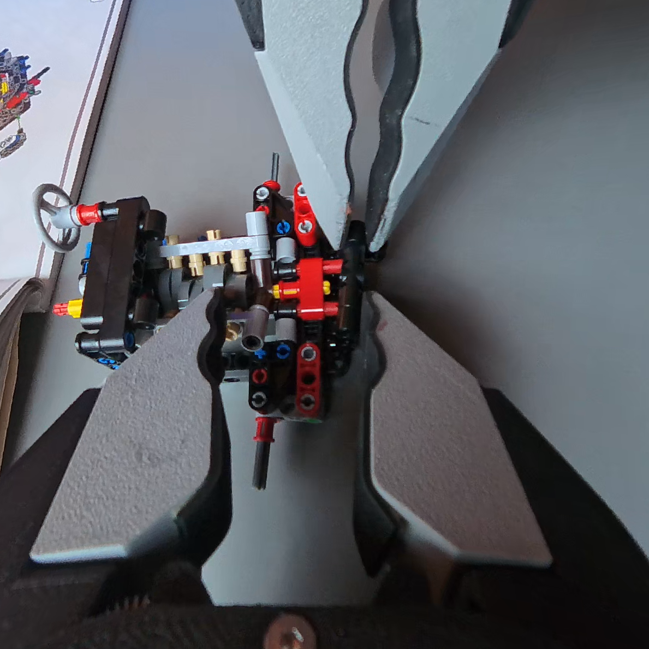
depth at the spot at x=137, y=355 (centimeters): 9.9
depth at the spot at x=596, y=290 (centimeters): 17.1
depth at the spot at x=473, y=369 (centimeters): 16.3
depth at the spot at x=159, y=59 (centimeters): 25.3
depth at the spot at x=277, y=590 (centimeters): 13.9
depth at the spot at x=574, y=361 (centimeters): 16.1
